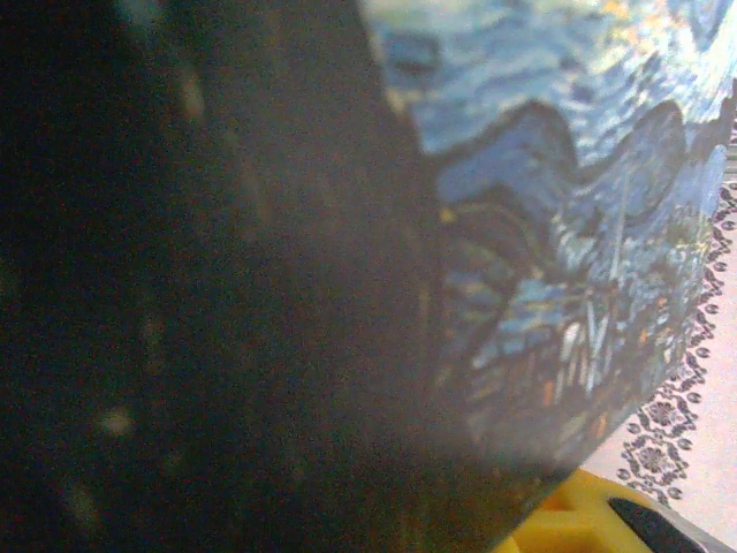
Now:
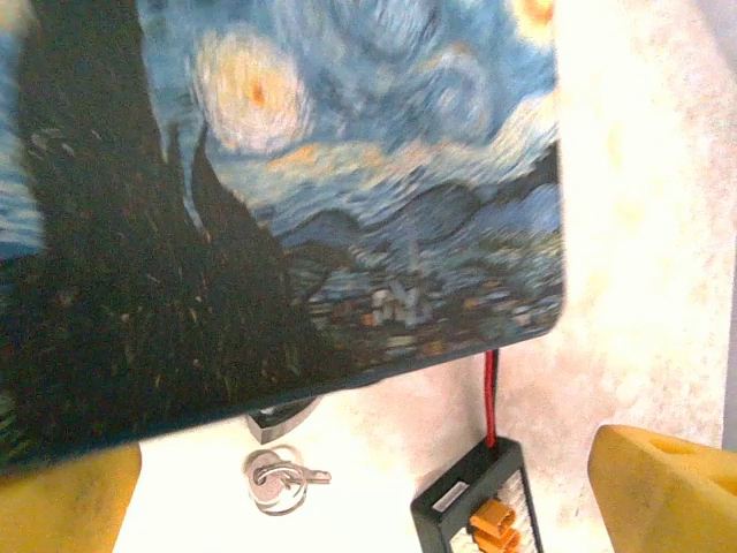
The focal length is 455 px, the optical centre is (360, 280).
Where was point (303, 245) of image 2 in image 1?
moved
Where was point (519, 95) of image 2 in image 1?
out of view
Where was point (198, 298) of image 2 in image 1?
moved
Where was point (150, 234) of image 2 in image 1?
moved
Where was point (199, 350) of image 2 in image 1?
moved
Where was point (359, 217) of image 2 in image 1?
moved
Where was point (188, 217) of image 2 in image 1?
moved
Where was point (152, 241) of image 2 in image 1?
moved
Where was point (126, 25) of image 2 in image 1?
out of view
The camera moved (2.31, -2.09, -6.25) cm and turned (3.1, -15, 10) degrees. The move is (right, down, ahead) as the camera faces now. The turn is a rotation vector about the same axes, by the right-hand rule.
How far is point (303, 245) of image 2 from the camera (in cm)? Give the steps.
Same point in image 1: it moved, so can't triangulate
Estimated depth ≈ 9.3 cm
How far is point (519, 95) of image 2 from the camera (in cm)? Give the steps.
Same point in image 1: out of view, so can't triangulate
Estimated depth ≈ 13.8 cm
